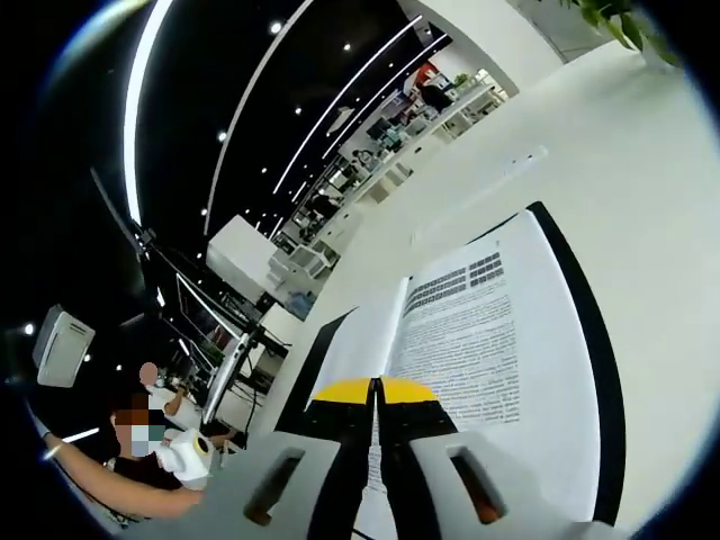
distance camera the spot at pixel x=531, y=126 32.9 cm from the camera.
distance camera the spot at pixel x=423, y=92 325.5 cm from the camera.
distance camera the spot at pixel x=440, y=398 15.4 cm from the camera.
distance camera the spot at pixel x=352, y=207 260.6 cm from the camera.
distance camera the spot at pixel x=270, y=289 412.3 cm from the camera.
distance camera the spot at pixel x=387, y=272 43.9 cm from the camera.
